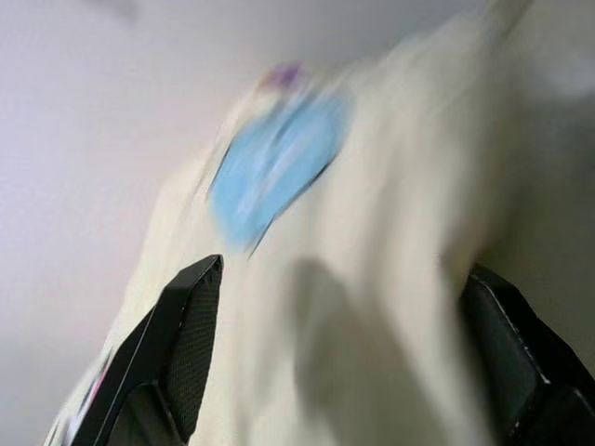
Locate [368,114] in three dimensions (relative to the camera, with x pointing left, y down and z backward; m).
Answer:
(-0.027, -0.038, -0.138)

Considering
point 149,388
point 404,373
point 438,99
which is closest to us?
point 149,388

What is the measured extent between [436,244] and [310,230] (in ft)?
0.17

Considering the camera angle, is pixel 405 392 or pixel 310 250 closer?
pixel 405 392

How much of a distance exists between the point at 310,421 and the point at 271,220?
8.2 cm

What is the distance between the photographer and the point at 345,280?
0.11 metres

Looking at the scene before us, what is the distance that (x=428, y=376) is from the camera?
0.08 m

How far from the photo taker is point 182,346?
0.07 metres

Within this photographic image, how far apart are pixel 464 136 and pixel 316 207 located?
2.14 inches

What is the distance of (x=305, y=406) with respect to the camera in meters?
0.11

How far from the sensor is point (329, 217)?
127 millimetres

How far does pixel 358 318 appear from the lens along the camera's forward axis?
0.10m

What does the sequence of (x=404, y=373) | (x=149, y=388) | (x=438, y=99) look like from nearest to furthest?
(x=149, y=388) < (x=404, y=373) < (x=438, y=99)

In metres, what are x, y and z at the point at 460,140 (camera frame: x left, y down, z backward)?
(-0.045, -0.021, -0.102)

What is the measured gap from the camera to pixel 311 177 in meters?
0.16

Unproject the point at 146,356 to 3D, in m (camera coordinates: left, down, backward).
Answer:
(0.028, 0.026, -0.072)

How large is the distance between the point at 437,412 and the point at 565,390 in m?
0.03

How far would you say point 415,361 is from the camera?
0.285 ft

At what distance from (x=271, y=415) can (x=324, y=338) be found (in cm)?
2.9

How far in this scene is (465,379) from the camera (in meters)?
0.08

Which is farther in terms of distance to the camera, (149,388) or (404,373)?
(404,373)

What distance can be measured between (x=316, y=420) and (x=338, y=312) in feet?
0.10

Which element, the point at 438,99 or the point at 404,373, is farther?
the point at 438,99
